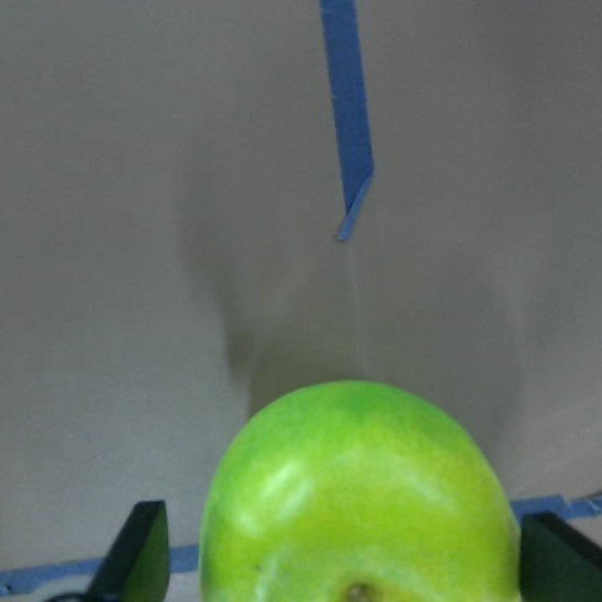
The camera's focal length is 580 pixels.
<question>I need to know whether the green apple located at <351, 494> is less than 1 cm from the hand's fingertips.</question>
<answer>nope</answer>
